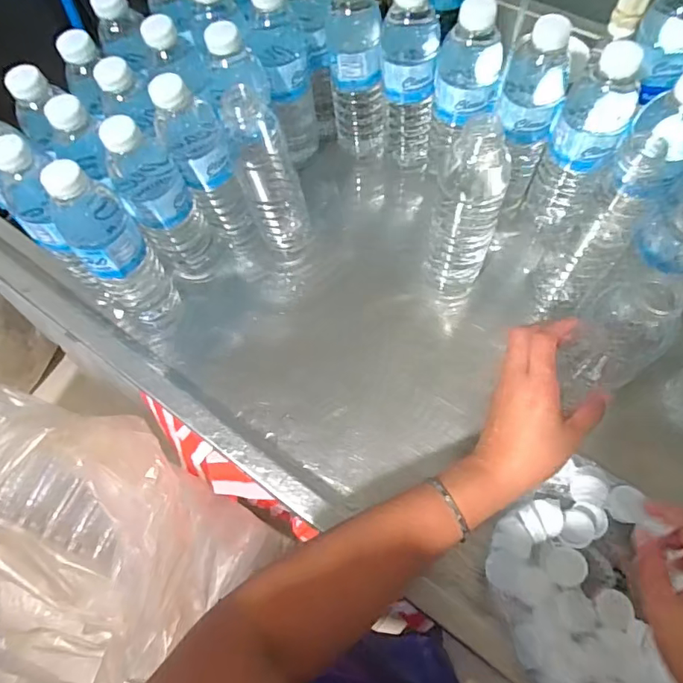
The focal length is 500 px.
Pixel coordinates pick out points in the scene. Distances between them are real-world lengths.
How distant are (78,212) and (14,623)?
0.980 meters

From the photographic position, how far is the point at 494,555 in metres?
0.436

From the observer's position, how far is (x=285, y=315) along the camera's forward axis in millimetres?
601

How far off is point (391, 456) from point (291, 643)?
21.9 centimetres

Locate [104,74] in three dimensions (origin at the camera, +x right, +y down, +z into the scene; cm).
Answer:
(-21.5, -24.2, 45.8)

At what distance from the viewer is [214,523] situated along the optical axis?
3.029 ft

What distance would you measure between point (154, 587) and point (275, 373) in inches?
17.84

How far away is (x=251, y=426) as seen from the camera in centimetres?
51.2

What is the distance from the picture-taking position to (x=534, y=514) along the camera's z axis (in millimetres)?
439

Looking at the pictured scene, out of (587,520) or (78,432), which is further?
(78,432)

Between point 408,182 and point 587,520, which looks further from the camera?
point 408,182

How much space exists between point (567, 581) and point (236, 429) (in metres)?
0.334

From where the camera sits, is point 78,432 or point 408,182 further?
point 78,432

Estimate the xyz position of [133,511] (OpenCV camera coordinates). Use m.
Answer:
(-0.338, 0.277, 0.820)

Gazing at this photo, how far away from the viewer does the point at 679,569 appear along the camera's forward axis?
33.4 centimetres

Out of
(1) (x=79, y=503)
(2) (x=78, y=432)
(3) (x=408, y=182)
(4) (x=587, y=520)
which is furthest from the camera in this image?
(1) (x=79, y=503)

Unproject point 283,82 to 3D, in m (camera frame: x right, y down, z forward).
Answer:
(-0.062, -0.278, 0.542)

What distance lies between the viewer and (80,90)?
0.505 metres

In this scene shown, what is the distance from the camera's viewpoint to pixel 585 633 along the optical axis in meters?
0.409

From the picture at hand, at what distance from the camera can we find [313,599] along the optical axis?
0.329m

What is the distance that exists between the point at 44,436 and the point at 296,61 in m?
0.714

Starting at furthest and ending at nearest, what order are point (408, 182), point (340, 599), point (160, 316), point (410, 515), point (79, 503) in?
1. point (79, 503)
2. point (408, 182)
3. point (160, 316)
4. point (410, 515)
5. point (340, 599)

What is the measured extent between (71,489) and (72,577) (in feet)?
0.663
